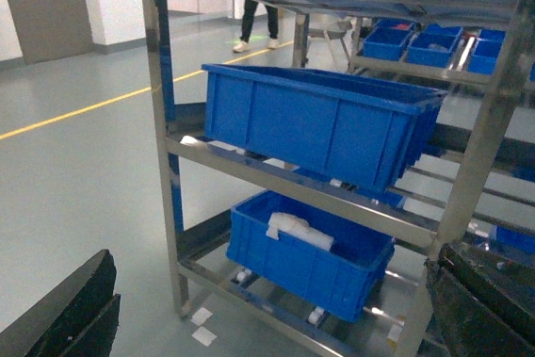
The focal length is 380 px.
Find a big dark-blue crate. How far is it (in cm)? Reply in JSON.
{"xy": [337, 278], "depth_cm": 94.4}
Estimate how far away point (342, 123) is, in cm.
71.1
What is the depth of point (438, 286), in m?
0.098
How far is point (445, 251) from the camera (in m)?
0.097
